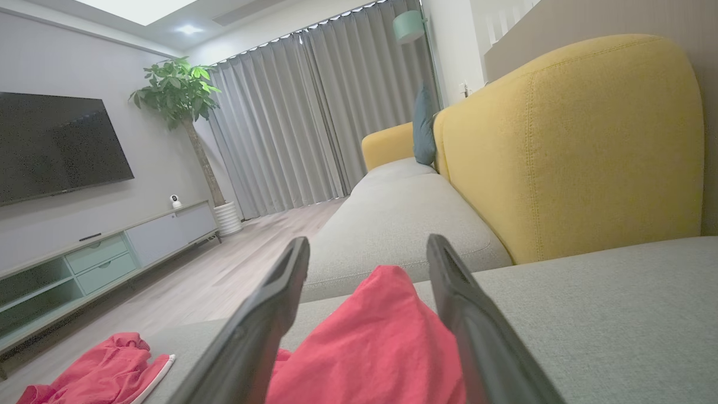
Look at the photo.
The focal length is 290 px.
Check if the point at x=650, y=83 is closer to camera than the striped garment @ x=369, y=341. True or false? false
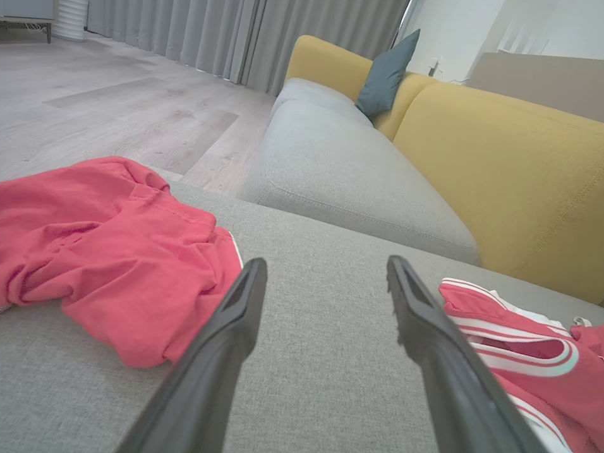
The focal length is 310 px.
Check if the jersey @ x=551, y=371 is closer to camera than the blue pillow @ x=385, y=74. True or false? true
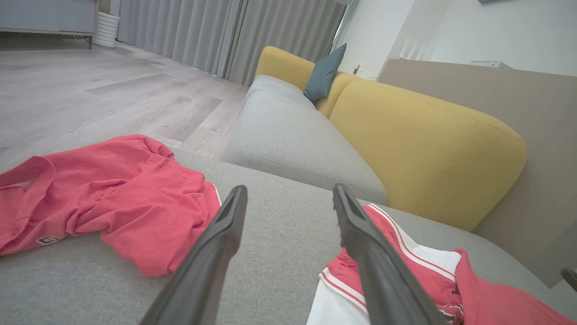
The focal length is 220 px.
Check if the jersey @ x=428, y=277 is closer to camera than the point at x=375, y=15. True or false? true
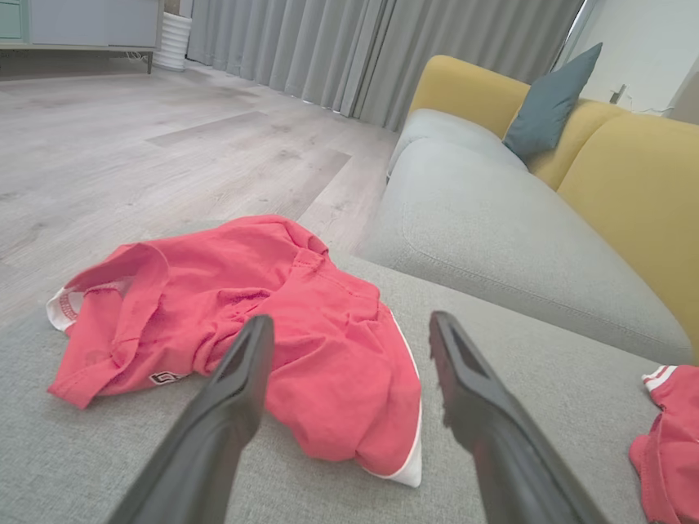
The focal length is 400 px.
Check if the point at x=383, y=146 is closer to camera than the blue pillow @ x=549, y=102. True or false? false
